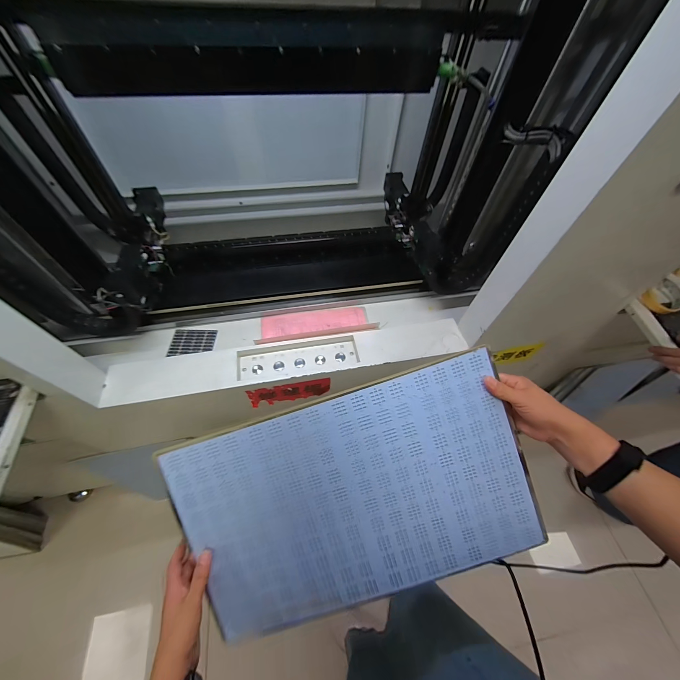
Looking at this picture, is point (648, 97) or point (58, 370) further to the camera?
point (58, 370)

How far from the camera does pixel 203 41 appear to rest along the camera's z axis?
439 millimetres

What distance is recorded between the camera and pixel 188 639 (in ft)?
1.134

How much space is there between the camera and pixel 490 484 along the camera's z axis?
1.360 ft

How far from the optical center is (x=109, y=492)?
3.899 feet

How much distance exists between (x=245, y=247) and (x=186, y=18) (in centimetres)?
42.0

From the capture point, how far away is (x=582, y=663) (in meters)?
1.254

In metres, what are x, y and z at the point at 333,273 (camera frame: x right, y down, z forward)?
(-0.018, -0.195, 0.841)

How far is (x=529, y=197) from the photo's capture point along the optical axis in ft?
1.945

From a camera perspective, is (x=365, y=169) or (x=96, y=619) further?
(x=96, y=619)

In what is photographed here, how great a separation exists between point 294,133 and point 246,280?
0.519 metres

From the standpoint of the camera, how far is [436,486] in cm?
40.8

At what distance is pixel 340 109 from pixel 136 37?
0.597 meters

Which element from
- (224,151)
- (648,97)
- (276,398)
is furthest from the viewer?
(224,151)

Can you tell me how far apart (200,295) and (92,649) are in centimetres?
150.4

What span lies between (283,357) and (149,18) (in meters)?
0.594

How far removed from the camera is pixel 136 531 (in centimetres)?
130.9

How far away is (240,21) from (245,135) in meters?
0.496

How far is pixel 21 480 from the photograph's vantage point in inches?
36.16

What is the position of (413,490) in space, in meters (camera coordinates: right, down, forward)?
(0.105, 0.215, 0.408)

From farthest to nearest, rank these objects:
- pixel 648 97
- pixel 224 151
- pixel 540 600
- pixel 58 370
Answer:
1. pixel 540 600
2. pixel 224 151
3. pixel 58 370
4. pixel 648 97

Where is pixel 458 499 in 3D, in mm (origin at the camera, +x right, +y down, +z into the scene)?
(170, 230, 413)
